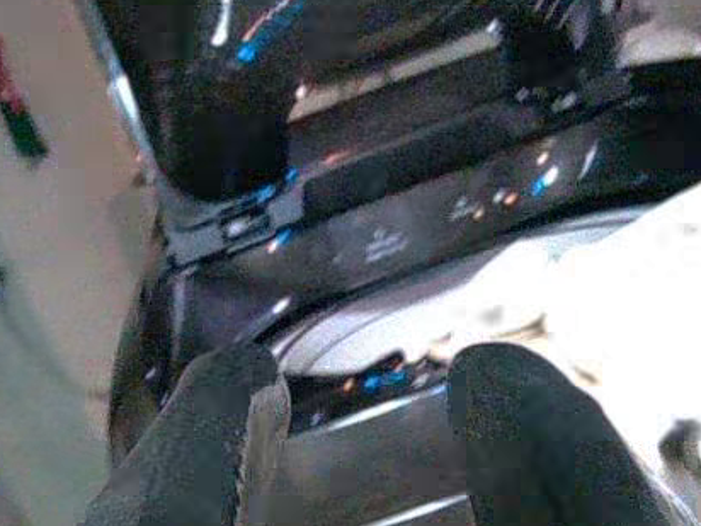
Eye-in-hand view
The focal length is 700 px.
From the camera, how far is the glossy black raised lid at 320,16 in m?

0.618 meters

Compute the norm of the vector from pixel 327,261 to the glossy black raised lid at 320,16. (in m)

0.227 meters

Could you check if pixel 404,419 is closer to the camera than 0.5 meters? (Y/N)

Y

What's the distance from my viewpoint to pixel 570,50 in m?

0.691 meters

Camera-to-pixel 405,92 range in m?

0.707 meters

